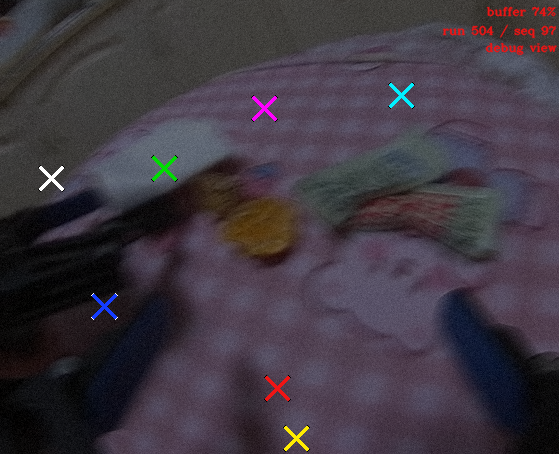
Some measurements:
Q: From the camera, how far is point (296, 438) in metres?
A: roughly 0.124 meters
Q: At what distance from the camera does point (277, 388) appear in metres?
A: roughly 0.140 meters
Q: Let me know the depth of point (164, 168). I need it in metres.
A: roughly 0.204 meters
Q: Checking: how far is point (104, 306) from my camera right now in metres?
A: roughly 0.203 meters
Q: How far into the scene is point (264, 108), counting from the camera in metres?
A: roughly 0.248 meters
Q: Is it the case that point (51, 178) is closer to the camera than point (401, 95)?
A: no
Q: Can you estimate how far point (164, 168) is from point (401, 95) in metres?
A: roughly 0.163 meters
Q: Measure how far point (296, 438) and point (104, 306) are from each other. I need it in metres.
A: roughly 0.151 meters
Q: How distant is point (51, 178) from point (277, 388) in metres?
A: roughly 1.100 meters
